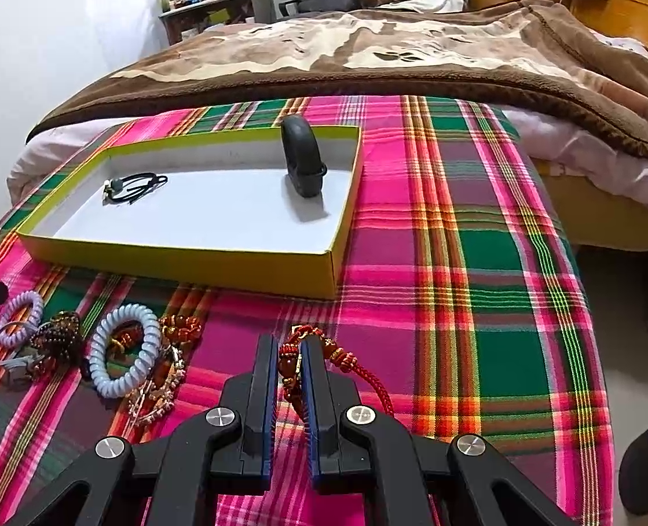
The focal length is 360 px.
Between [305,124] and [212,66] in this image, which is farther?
[212,66]

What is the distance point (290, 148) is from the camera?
0.775 feet

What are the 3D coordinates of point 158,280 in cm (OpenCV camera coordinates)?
(-10.6, 1.2, 21.3)

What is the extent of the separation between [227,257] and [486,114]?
0.320 meters

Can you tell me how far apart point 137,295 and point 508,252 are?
0.236 m

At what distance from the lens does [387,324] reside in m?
0.177

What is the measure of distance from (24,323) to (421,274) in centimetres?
26.1

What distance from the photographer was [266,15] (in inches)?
79.59

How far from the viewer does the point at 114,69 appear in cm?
159.6

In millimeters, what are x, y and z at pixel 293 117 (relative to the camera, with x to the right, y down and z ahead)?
(-20, -104, 240)

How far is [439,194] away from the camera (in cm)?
24.9

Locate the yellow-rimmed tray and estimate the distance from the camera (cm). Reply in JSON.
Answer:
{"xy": [196, 254], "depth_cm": 18.2}

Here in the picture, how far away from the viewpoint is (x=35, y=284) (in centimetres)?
22.3

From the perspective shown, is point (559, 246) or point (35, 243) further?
point (35, 243)

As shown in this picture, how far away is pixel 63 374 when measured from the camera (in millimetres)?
164

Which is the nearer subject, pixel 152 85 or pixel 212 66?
pixel 152 85

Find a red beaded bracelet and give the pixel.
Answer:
(289, 363)

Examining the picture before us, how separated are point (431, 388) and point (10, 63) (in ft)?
6.019

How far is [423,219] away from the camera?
0.230 metres
